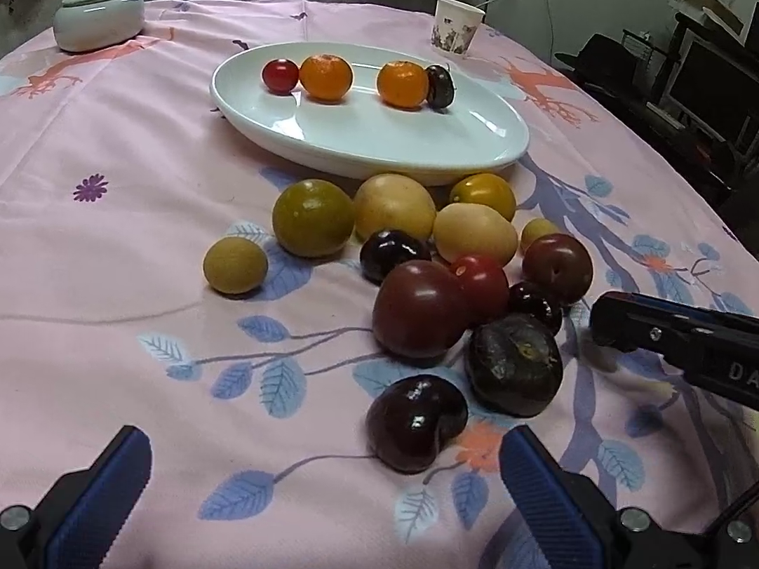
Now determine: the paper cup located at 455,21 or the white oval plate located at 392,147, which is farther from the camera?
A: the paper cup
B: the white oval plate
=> A
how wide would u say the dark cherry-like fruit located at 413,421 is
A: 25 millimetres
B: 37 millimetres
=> B
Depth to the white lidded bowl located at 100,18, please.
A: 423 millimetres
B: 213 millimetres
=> A
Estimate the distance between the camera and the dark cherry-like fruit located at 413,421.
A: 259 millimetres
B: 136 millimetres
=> B
